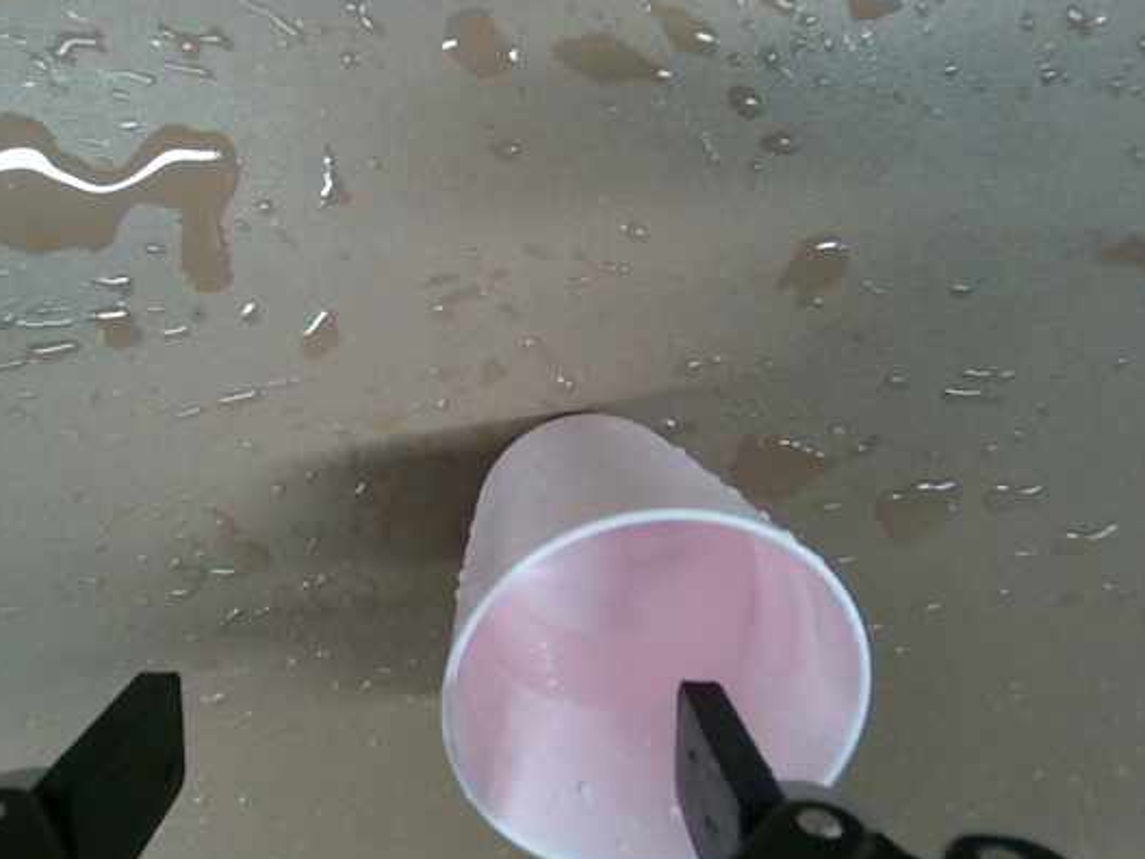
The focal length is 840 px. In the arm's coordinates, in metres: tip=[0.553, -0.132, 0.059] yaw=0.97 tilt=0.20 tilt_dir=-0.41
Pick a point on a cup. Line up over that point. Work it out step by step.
Cup: pixel (623, 578)
Where the gripper would land: (436, 563)
Gap right in the picture ≈ 0.049 m
Gap up in the picture ≈ 0.001 m
Picture right, in the arm's axes = (cos(yaw), sin(yaw)) = (cos(0.97), sin(0.97)) = (0.565, 0.825)
Picture up, in the arm's axes = (-sin(yaw), cos(yaw)) = (-0.825, 0.565)
Move = gap right × picture right + gap up × picture up = 0.049 × (0.565, 0.825) + 0.001 × (-0.825, 0.565) = (0.027, 0.041) m
New position = tip + move = (0.553, -0.132) + (0.027, 0.041) = (0.580, -0.091) m
Distance to move = √(0.027² + 0.041²) = 0.049 m
Lined up already (within 0.02 m)? 0.049 ≥ 0.02, so no
